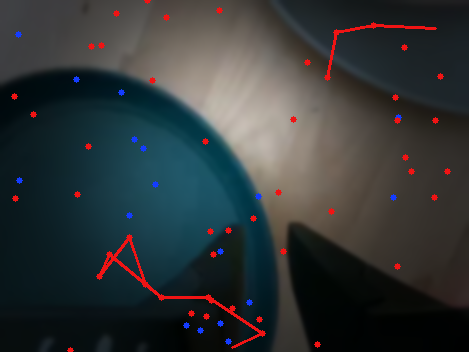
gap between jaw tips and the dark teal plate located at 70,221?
Around 0.120 metres, I'd say.
